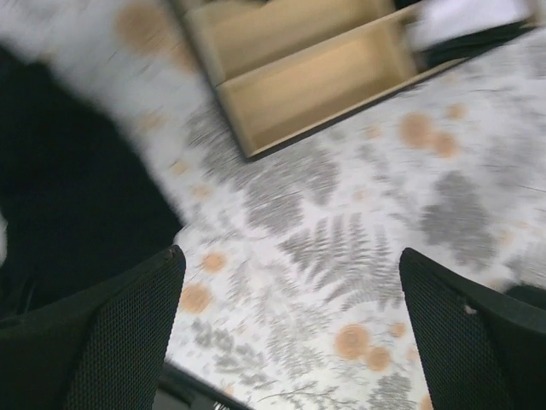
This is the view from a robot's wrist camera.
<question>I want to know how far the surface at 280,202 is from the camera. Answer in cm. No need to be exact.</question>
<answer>36 cm</answer>
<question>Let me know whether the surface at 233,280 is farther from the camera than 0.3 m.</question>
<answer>yes</answer>
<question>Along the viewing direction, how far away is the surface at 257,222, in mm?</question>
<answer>356 mm</answer>
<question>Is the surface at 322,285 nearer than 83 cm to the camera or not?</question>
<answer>yes</answer>
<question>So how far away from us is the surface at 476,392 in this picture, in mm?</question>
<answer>84 mm</answer>
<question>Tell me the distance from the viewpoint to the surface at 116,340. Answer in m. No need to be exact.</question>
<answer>0.10 m</answer>
